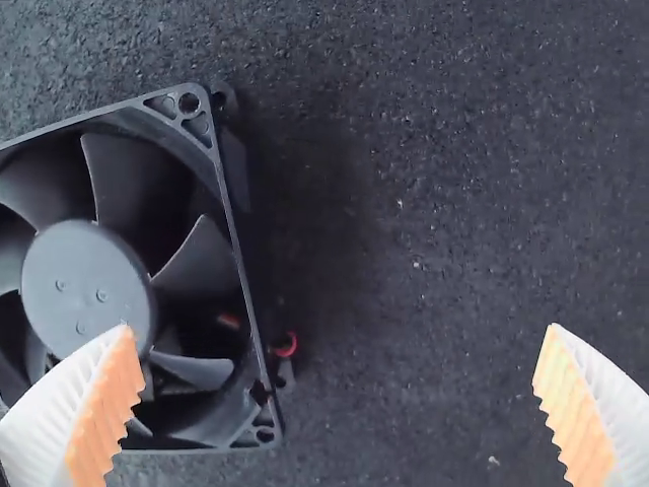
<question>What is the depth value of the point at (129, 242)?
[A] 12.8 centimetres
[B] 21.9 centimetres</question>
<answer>[A] 12.8 centimetres</answer>
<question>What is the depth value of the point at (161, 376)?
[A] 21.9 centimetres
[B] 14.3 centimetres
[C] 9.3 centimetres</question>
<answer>[B] 14.3 centimetres</answer>
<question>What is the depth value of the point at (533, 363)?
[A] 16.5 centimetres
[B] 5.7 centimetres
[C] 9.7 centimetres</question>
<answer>[A] 16.5 centimetres</answer>
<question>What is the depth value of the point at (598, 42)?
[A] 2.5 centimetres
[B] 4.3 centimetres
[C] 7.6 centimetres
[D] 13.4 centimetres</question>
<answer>[D] 13.4 centimetres</answer>
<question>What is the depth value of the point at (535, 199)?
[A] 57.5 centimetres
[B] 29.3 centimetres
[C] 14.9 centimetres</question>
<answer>[C] 14.9 centimetres</answer>
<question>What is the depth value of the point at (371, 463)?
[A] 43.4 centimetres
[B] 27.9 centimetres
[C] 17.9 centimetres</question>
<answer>[C] 17.9 centimetres</answer>
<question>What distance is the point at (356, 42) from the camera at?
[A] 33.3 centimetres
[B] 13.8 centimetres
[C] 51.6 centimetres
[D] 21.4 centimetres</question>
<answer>[B] 13.8 centimetres</answer>
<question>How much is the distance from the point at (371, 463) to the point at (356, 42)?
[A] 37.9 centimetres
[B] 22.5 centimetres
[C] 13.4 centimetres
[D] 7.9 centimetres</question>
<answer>[C] 13.4 centimetres</answer>
